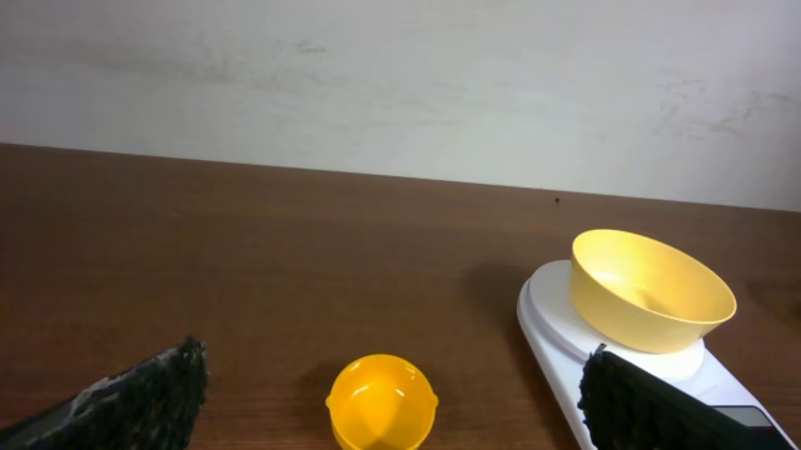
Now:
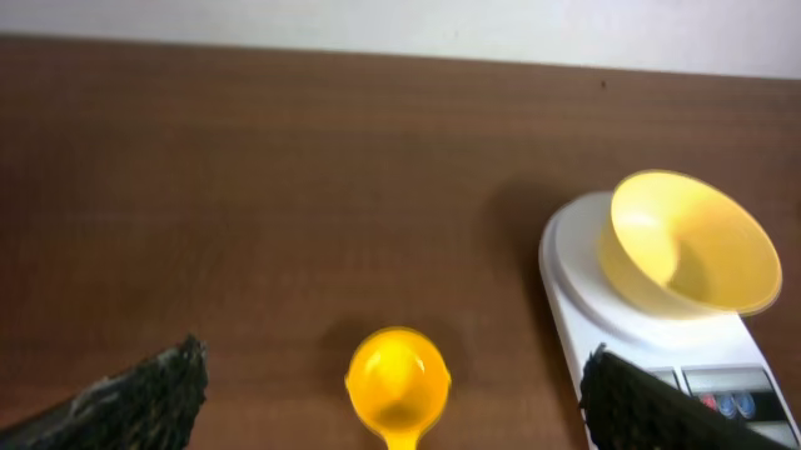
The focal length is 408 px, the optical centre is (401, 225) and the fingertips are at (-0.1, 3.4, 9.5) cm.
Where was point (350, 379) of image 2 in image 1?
[333, 398]
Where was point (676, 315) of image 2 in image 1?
[658, 348]
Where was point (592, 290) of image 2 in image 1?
[572, 331]
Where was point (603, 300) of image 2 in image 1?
[585, 339]
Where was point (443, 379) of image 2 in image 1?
[430, 399]
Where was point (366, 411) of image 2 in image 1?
[348, 435]
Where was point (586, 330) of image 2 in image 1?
[572, 367]
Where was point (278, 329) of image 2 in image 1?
[258, 370]
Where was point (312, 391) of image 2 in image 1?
[291, 430]
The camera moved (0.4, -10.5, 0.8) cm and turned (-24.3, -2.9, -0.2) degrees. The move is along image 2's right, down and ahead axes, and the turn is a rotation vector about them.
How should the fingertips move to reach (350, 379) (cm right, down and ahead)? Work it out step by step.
Match in image 1: (333, 398)
Lens distortion: small
With the camera's turn undone = (333, 398) rotated by (24.3, 2.9, 0.2) degrees = (359, 215)
Shift in y = 215 - 379 = -164 px
Pixels from centre = 215 - 225 = -10 px
Depth = (focal length * move down - pixels from centre * move ahead) / shift = (408 * (-10.5) - (-10) * 0.8) / (-164) = (-4284 - (-8)) / (-164) = -4276 / (-164) = 26.1 cm
Right of the camera = (x - centre x) * depth / focal length = (350 - 401) * 26.1 / 408 = -3.3 cm
Down from the camera = (y - centre y) * depth / focal length = (379 - 225) * 26.1 / 408 = 9.9 cm
Offset = (right, down, depth) - fingertips = (-3.3, 9.9, 26.1) - (-0.1, 3.4, 9.5) = (-3.2, 6.5, 16.6) cm
If I closed now, would that point be between the fingertips? no
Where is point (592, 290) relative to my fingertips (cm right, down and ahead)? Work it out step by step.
Match in image 1: (572, 331)
Lens distortion: small
With the camera's turn undone = (572, 331) rotated by (24.3, 2.9, 0.2) degrees = (593, 156)
Shift in y = 156 - 290 = -134 px
Pixels from centre = 156 - 225 = -69 px
Depth = (focal length * move down - pixels from centre * move ahead) / shift = (408 * (-10.5) - (-69) * 0.8) / (-134) = (-4284 - (-55.2)) / (-134) = -4228.8 / (-134) = 31.6 cm
Right of the camera ≈ 14.9 cm
Down from the camera ≈ 5.1 cm
Offset = (right, down, depth) - fingertips = (14.9, 5.1, 31.6) - (-0.1, 3.4, 9.5) = (15.0, 1.7, 22.1) cm
If I closed now, would that point be between the fingertips? no
